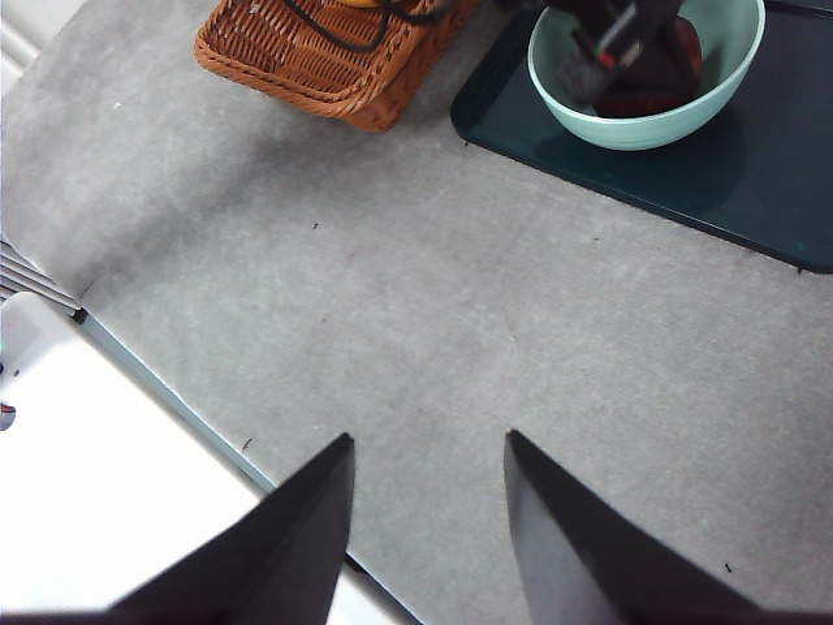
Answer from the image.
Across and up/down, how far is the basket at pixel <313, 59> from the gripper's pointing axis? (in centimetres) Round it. The gripper should go 9cm left and 9cm up.
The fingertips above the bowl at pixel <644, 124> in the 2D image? No.
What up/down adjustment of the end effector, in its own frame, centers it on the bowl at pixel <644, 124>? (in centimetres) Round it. It's 5cm up.
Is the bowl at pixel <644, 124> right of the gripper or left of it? That's right.
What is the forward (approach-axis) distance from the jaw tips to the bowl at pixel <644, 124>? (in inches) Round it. The bowl at pixel <644, 124>: 8in.
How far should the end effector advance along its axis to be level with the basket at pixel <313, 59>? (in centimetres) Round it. 42cm along the approach axis.
